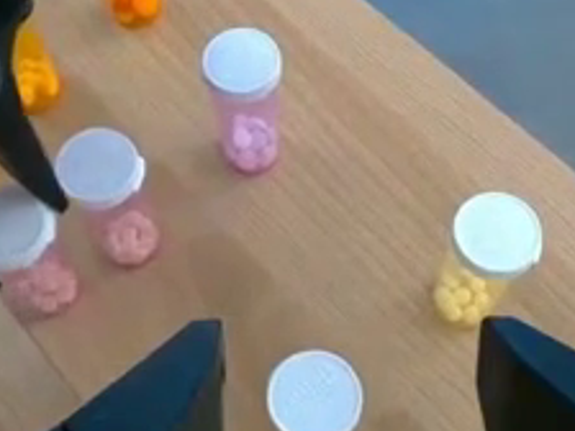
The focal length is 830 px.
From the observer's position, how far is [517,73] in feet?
5.094

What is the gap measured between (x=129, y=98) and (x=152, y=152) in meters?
0.028

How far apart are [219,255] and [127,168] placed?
2.61 inches

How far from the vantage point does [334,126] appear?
33.8cm

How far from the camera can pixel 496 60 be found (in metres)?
1.564

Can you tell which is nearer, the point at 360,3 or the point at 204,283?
the point at 204,283

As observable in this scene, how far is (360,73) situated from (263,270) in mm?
97

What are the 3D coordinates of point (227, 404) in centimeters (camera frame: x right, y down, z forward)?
(-2.1, 6.6, 29.1)

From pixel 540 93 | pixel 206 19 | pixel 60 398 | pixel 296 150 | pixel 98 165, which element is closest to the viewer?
pixel 98 165

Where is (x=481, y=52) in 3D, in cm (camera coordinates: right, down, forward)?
(36.6, -30.9, 157.4)

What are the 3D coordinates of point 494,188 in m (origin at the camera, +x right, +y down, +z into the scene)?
(0.080, -0.011, 0.325)

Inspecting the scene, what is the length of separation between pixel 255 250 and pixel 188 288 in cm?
2.9

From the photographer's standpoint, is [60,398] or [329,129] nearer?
[329,129]

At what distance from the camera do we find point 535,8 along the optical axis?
161.6 cm

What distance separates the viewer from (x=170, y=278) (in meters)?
0.311

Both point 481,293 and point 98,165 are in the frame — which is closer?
point 98,165

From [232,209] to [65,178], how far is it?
0.263 feet

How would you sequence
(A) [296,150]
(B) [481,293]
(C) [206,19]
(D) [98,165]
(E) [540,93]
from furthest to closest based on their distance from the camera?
1. (E) [540,93]
2. (C) [206,19]
3. (A) [296,150]
4. (B) [481,293]
5. (D) [98,165]

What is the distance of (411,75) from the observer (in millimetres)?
348

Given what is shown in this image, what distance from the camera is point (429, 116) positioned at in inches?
13.36

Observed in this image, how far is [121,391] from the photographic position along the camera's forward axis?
83 mm

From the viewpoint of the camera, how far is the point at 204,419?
8.7 centimetres

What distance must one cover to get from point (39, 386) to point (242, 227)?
191mm
